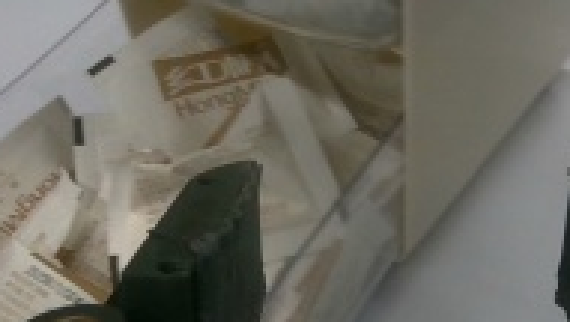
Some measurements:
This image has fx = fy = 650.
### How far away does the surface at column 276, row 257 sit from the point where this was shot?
18.7 cm or so.

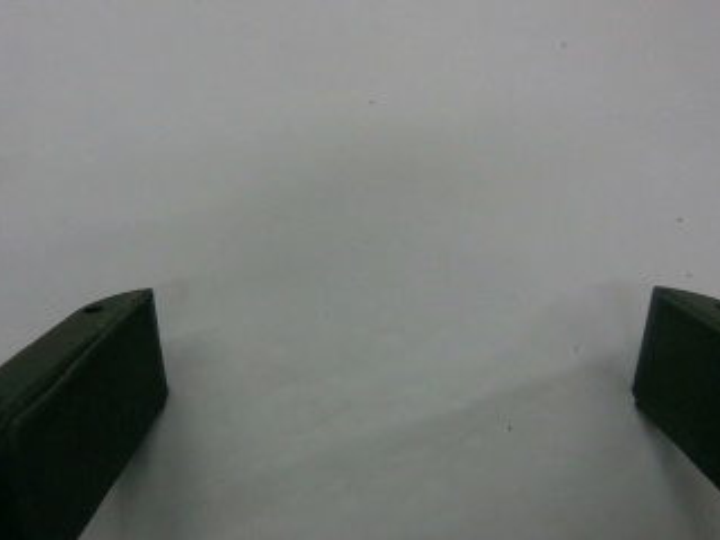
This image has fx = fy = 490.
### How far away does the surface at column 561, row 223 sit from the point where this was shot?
14.6 cm or so.

